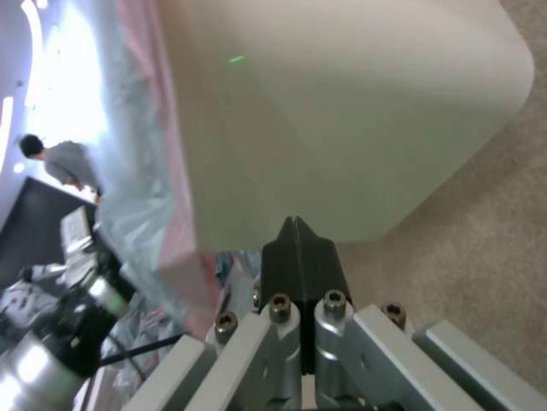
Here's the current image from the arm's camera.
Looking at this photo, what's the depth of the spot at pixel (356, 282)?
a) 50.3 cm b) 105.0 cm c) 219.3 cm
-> a
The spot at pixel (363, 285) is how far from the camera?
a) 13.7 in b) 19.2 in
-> b
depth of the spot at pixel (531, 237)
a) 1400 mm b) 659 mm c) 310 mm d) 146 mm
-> c
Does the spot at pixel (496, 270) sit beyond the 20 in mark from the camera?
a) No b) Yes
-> a
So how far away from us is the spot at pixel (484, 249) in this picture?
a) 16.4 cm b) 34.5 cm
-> b
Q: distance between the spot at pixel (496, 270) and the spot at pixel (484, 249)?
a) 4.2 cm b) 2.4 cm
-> b
